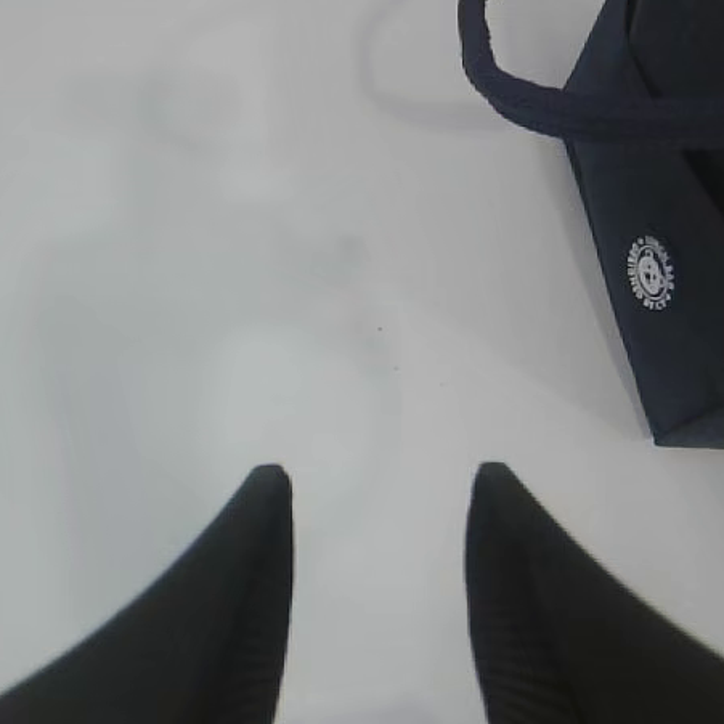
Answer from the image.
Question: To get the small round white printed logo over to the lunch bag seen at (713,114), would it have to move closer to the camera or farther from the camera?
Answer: Closer.

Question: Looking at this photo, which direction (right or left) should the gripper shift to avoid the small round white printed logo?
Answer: Left.

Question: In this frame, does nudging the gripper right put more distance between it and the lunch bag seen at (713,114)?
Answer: Nope.

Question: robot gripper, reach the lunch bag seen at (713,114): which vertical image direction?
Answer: Up.

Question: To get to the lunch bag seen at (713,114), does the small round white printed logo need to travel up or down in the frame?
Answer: Up.

